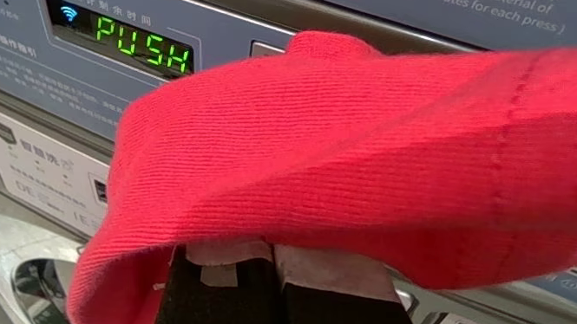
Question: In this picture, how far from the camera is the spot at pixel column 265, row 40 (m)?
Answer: ~0.190 m

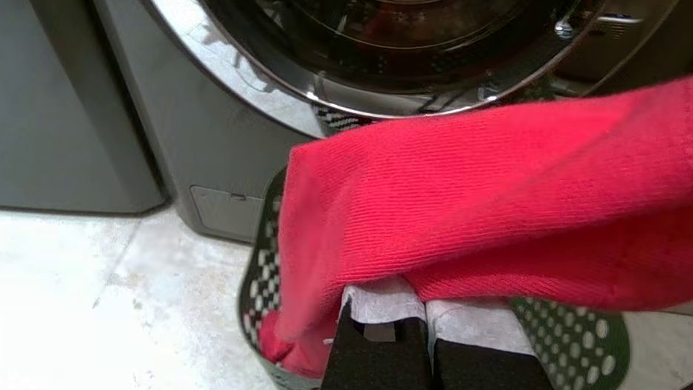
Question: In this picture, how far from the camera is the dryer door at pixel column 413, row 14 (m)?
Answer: ~0.481 m

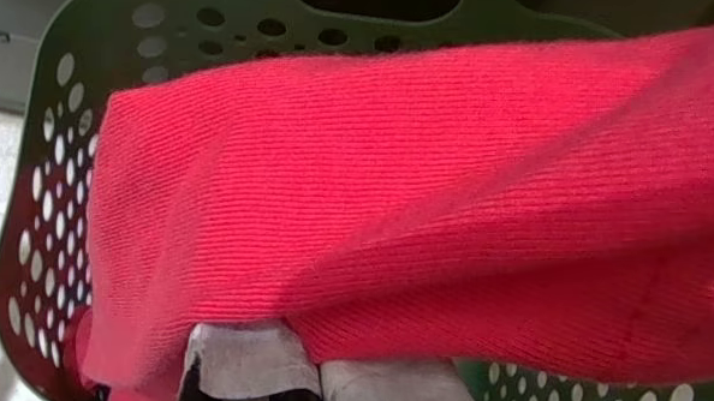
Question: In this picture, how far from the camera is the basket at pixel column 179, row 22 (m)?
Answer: ~0.492 m

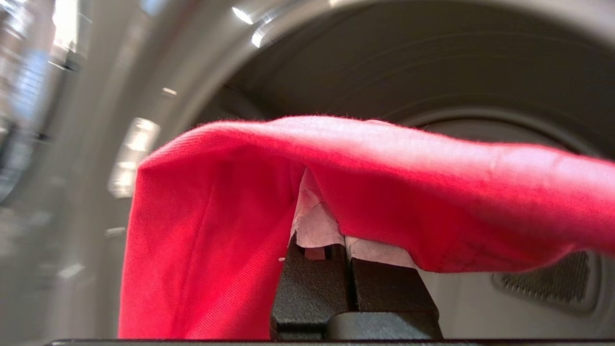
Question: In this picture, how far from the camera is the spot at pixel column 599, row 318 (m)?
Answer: ~0.539 m

